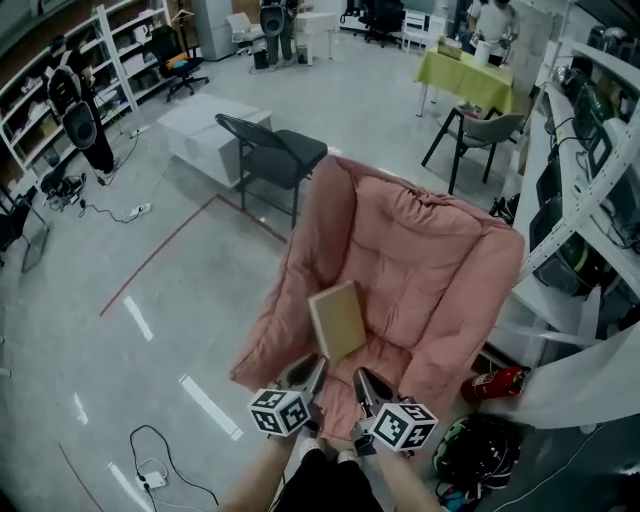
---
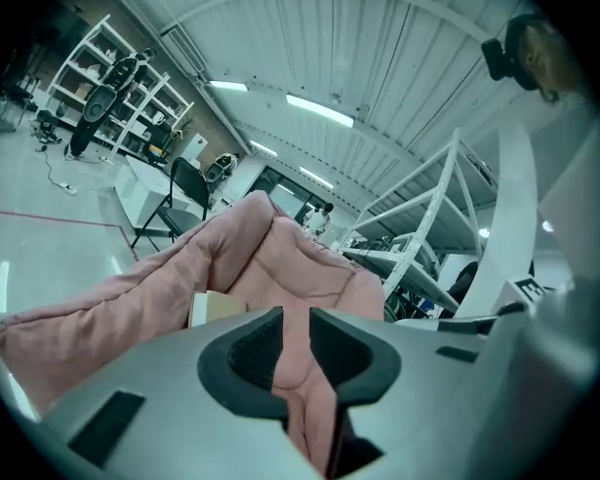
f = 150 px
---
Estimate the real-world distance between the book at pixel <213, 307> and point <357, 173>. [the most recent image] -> Approximately 13.6 ft.
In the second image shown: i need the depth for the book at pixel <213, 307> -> Approximately 0.9 ft.
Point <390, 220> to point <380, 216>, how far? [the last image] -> Approximately 0.4 ft.
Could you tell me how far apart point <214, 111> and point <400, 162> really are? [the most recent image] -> Approximately 18.0 ft.
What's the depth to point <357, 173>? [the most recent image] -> Approximately 11.6 ft.
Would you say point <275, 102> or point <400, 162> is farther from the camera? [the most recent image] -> Point <275, 102>.
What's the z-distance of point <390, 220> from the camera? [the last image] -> Approximately 4.5 ft.
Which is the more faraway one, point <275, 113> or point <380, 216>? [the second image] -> Point <275, 113>.
